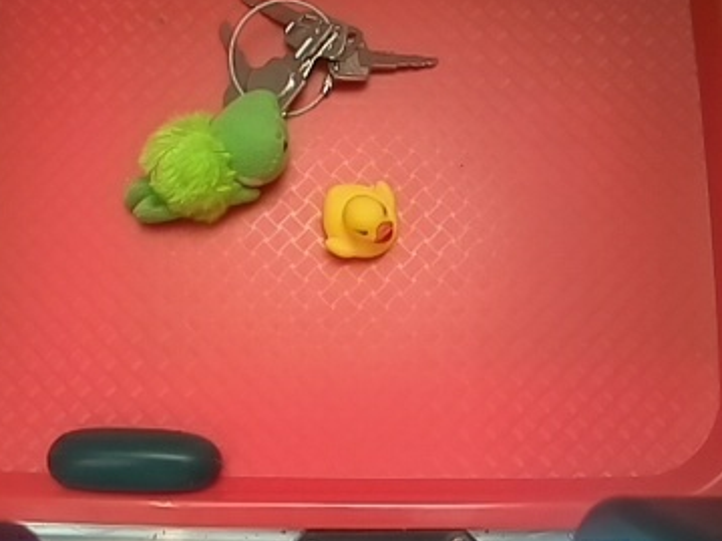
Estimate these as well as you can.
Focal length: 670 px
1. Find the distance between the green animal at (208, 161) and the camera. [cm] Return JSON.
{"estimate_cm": 26.5}
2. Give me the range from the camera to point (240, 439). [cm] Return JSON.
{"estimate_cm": 28.0}
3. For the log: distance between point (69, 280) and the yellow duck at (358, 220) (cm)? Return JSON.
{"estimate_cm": 13.2}
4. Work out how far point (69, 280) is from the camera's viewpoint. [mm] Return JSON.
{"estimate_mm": 286}
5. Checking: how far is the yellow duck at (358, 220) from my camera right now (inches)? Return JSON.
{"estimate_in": 10.8}
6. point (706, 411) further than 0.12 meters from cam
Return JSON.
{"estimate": true}
